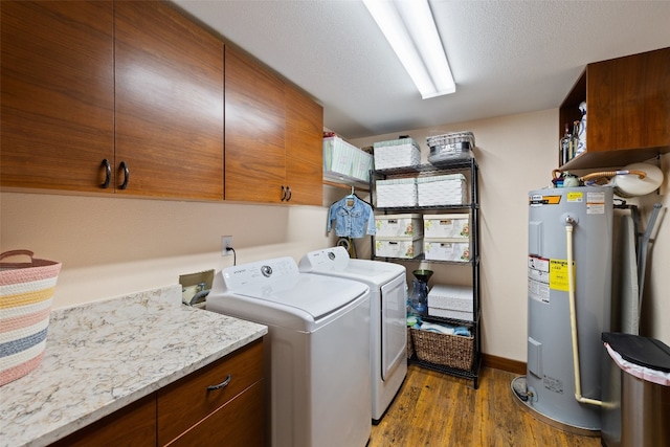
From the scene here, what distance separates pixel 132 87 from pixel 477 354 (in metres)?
3.03

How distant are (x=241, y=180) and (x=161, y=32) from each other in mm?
657

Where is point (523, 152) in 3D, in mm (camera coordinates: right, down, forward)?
(1656, -624, 2457)

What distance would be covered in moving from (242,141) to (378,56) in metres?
0.89

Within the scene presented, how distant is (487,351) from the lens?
264 centimetres

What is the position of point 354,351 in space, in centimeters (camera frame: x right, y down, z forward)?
(10, 68, 149)

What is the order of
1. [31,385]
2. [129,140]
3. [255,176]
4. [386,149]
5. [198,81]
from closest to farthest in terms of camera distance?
[31,385] < [129,140] < [198,81] < [255,176] < [386,149]

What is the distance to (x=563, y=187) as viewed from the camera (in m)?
1.87

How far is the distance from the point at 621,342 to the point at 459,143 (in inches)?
63.4

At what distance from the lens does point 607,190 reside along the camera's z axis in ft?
5.74

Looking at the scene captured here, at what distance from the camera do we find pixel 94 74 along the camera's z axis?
906 millimetres

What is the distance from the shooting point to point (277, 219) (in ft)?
7.16

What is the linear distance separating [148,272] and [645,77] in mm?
2843

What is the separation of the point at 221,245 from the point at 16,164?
1.03 m

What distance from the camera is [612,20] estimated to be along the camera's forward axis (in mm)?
1285

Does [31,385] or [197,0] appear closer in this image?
[31,385]

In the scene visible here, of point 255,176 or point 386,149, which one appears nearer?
point 255,176

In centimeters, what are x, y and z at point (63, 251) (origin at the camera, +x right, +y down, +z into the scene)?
(-106, 11, 109)

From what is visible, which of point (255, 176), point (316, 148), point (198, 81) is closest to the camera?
point (198, 81)

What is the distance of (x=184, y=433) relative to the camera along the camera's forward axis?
0.88 meters

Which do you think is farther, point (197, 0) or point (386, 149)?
point (386, 149)

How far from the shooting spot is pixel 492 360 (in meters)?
2.60

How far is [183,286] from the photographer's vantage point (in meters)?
1.52
